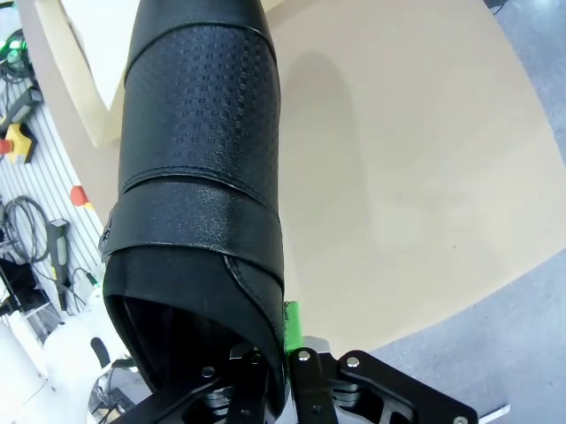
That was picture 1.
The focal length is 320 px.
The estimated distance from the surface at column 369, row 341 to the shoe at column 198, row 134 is thirty-seven centimetres.
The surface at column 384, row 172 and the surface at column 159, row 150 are twenty-eight centimetres apart.
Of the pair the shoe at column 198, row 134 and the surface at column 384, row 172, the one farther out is the surface at column 384, row 172.
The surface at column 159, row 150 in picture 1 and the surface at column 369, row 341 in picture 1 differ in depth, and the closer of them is the surface at column 159, row 150 in picture 1.
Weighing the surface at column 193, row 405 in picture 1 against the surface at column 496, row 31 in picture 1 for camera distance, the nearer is the surface at column 193, row 405 in picture 1.
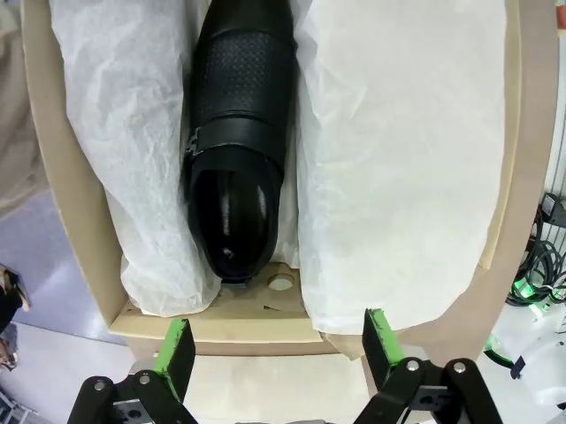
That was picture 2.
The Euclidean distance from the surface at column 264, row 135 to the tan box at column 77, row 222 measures eighteen centimetres.
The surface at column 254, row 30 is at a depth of twenty-one centimetres.
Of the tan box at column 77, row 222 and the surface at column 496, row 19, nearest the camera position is the surface at column 496, row 19.
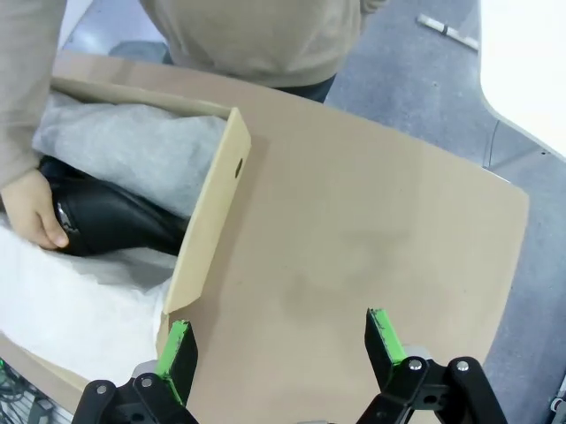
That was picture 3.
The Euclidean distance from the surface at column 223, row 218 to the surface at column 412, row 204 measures twenty-four centimetres.
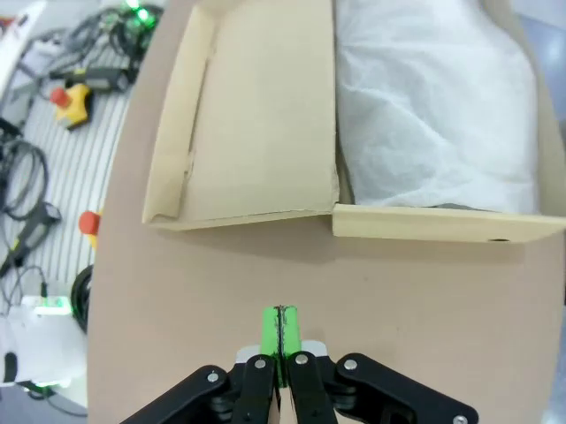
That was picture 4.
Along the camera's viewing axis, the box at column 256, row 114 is twenty-nine centimetres out.
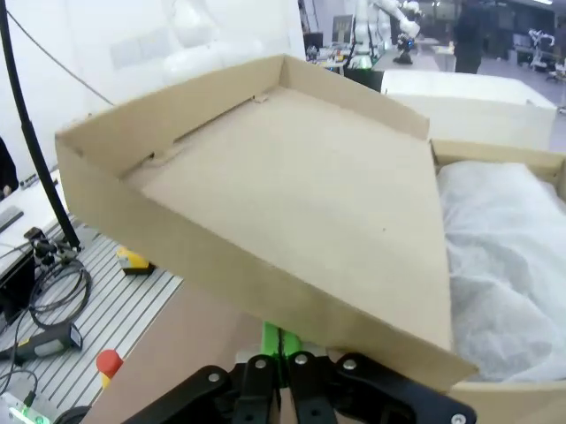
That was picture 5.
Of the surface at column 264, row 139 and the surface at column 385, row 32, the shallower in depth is the surface at column 264, row 139.
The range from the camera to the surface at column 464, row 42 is three hundred eighty-nine centimetres.
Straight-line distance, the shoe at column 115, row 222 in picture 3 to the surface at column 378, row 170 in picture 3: thirty-three centimetres.
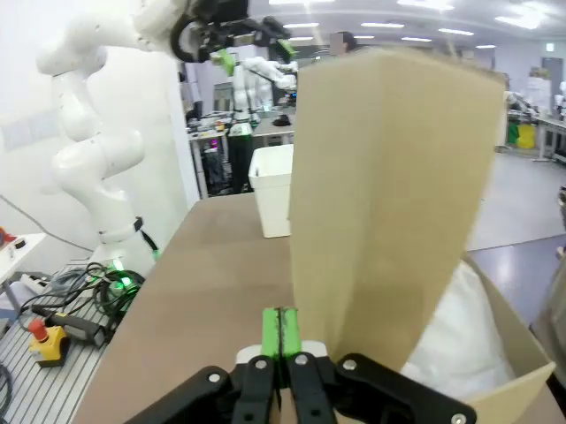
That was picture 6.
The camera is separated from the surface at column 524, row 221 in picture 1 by thirty centimetres.
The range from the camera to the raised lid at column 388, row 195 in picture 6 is nine centimetres.
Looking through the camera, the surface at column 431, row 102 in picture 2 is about eighteen centimetres away.
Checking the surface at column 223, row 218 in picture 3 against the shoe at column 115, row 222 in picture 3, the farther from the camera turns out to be the surface at column 223, row 218 in picture 3.
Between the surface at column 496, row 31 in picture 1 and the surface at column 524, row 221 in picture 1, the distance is twenty-two centimetres.
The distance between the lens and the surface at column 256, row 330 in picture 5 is thirty-three centimetres.
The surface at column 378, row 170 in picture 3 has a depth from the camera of forty centimetres.
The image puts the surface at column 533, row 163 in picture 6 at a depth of three hundred eighty-one centimetres.
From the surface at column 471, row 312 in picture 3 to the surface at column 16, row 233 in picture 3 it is sixty-one centimetres.
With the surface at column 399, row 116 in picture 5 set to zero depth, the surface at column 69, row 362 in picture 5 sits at nine centimetres.
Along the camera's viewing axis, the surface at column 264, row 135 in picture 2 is twenty-three centimetres out.
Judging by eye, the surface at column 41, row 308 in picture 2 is one hundred eighty-five centimetres from the camera.
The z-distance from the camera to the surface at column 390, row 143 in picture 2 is twenty centimetres.
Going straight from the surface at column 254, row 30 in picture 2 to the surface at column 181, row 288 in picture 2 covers twenty-three centimetres.
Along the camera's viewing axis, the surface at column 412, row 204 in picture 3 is forty centimetres out.
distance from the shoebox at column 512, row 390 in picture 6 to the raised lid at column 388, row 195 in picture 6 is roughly twenty-two centimetres
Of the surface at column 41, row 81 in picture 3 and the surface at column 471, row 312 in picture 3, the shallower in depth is the surface at column 41, row 81 in picture 3.
